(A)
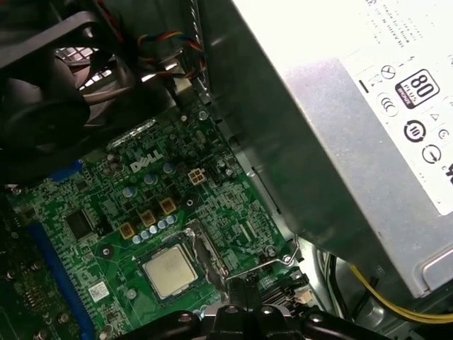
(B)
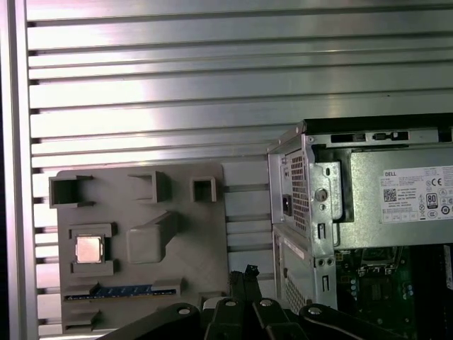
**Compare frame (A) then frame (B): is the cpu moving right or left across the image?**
left

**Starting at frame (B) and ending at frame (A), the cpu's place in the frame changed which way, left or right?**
right

